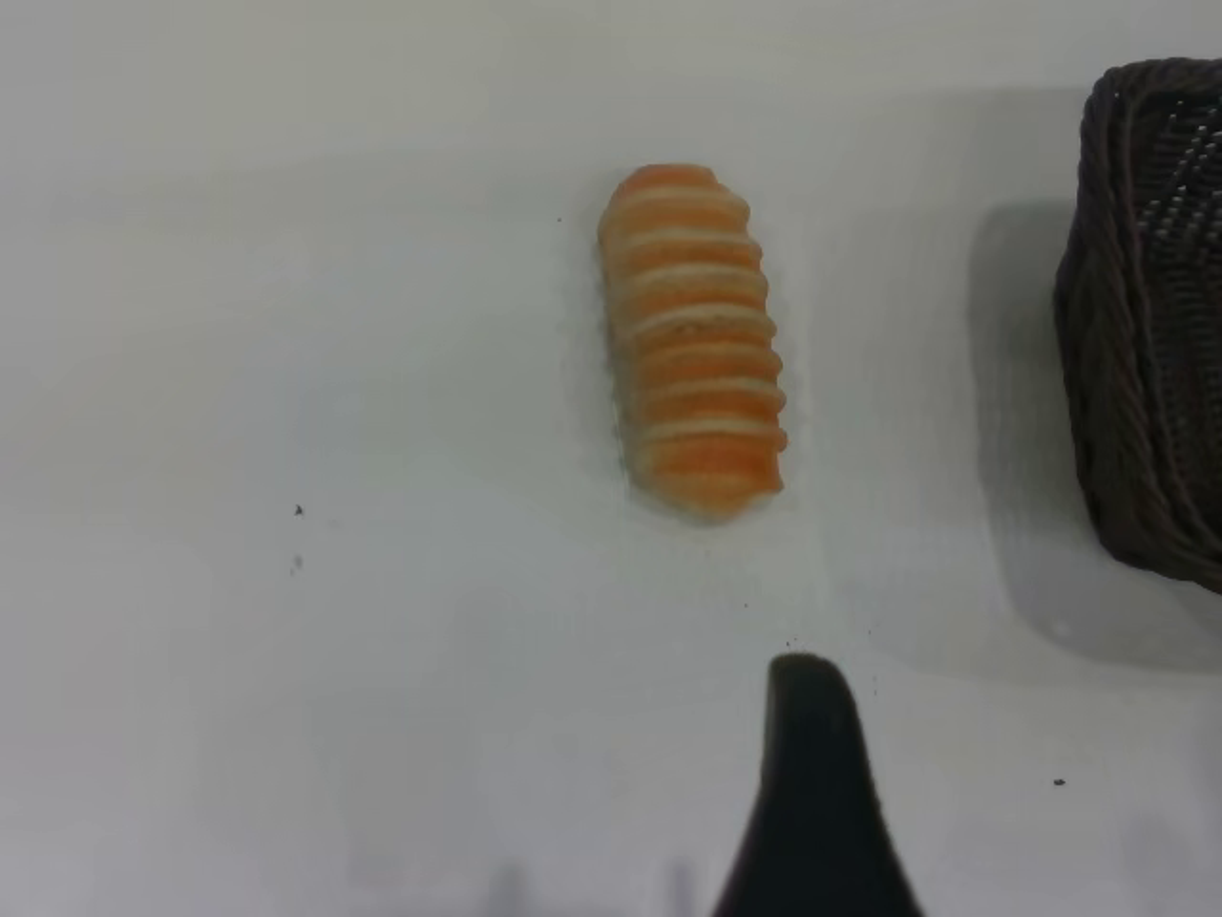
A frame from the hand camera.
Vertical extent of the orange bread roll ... 41mm.
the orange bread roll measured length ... 145mm.
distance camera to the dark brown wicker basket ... 390mm.
